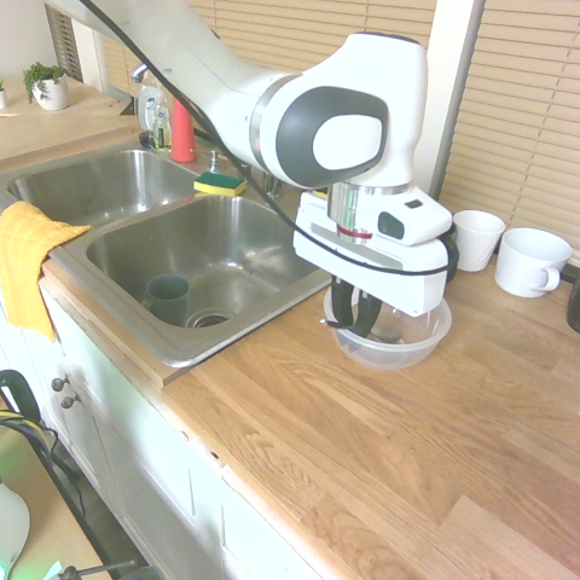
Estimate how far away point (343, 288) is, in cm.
56.2
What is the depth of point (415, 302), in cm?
46.8
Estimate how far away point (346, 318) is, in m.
0.59
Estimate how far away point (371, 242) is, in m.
0.49
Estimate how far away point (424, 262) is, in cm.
44.8
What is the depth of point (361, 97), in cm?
39.3
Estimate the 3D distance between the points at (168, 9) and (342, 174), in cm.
20.0
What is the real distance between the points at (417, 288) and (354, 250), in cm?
9.0
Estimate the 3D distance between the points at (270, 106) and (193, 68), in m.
0.09
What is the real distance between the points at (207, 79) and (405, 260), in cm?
25.9
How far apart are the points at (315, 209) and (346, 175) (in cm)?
13.5
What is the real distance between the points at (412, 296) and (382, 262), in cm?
4.9
